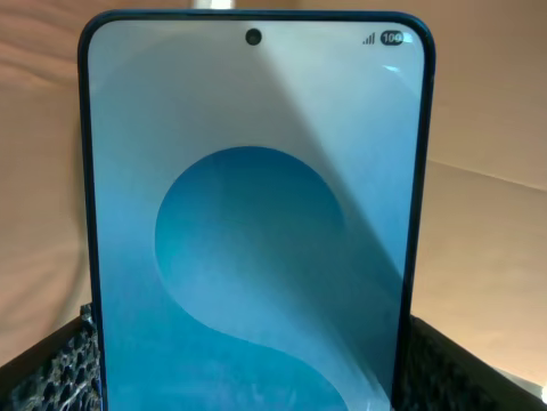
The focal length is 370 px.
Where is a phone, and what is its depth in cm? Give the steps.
Position in the image: (256, 109)
Opposite edges: (88, 210), (419, 210)
Apparent span = 419 - 88 = 331 px
Physical span ≈ 7.3 cm
Depth = focal length · physical span / apparent span = 370 · 7.3 / 331 = 8.2 cm
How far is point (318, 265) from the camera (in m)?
0.084
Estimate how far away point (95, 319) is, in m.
0.087
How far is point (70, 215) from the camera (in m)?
0.388
